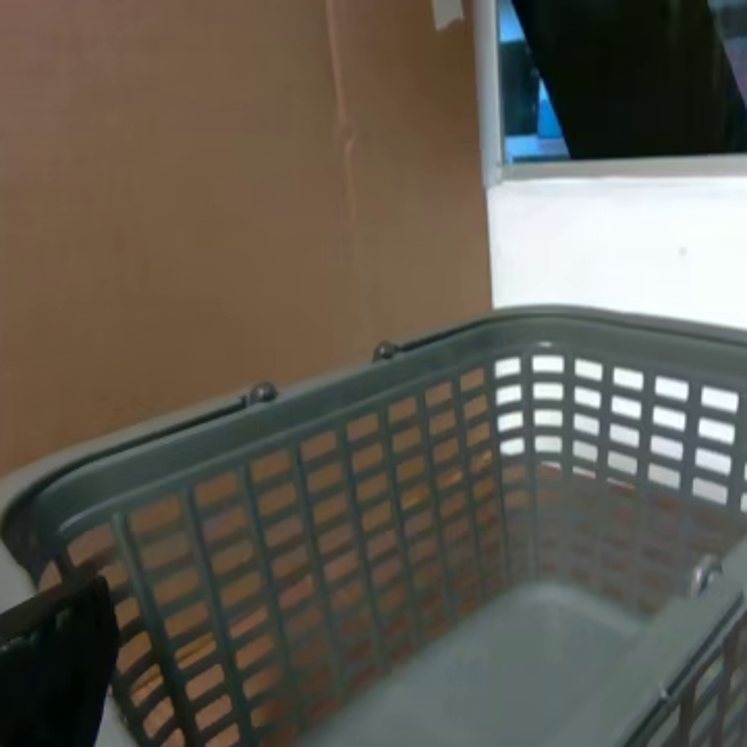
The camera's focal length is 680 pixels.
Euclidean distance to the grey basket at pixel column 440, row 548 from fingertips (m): 0.445
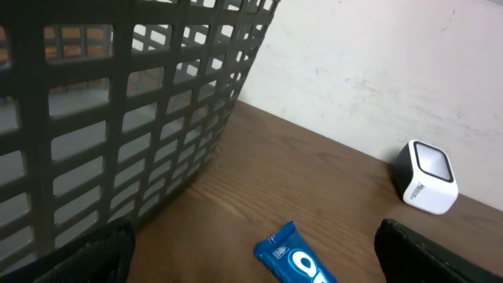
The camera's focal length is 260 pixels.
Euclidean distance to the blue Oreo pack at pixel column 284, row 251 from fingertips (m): 0.200
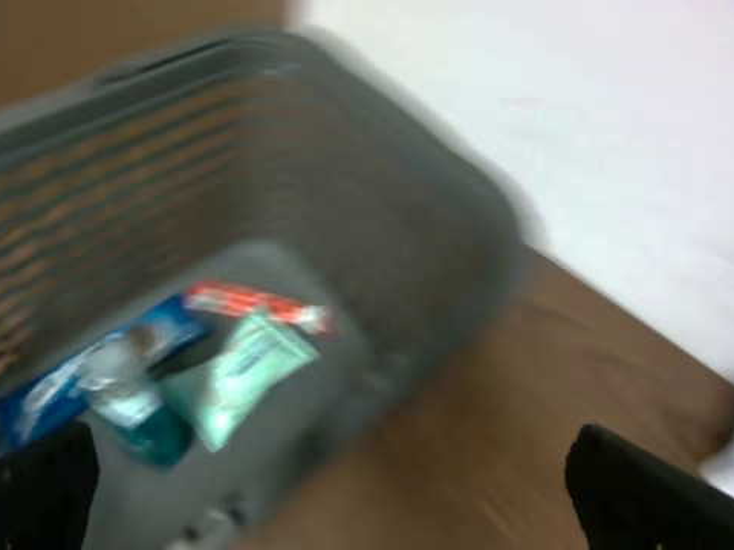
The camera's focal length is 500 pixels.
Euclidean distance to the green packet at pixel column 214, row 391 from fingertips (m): 0.380
